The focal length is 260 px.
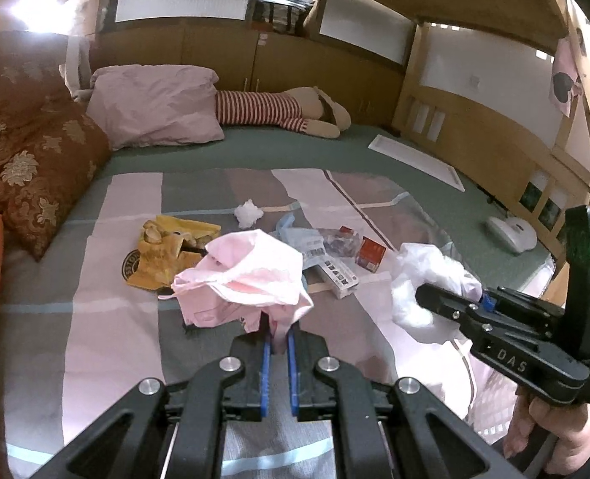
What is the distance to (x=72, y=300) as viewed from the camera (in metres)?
0.244

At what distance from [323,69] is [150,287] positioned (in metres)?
1.474

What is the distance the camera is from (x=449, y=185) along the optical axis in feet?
3.206

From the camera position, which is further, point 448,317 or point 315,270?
point 315,270

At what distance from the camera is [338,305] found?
1.158 feet

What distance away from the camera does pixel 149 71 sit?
0.707m

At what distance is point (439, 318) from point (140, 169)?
667 millimetres

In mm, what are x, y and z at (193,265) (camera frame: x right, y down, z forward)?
(-123, 31, 298)

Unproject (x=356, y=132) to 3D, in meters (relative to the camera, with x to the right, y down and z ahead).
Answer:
(0.340, -0.581, 1.296)

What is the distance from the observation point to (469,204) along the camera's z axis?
2.856ft

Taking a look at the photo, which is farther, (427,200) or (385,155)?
(385,155)

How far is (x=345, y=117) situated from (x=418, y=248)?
1158 mm

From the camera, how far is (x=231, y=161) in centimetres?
66.4

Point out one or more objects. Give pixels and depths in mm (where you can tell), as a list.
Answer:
- striped plush toy (280, 109): 1006 mm
- white tissue wad (248, 213): 437 mm
- pink pillow (157, 105): 669 mm
- yellow snack wrapper (161, 248): 302 mm
- brown flowered cushion (22, 147)
- crumpled pink plastic bag (246, 274): 95 mm

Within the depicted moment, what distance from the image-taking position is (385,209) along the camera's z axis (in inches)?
24.37

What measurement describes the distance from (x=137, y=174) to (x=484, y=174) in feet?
5.052

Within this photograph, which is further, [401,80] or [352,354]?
[401,80]

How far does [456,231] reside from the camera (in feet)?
2.090
